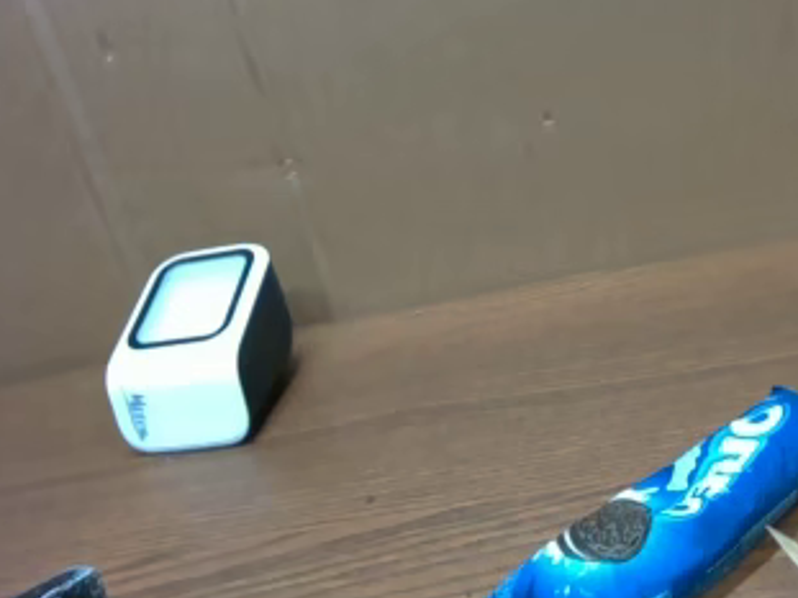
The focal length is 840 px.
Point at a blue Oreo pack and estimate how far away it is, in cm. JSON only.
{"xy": [653, 547], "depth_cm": 31.2}
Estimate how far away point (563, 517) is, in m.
0.391
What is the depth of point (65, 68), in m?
0.588
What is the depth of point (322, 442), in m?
0.497
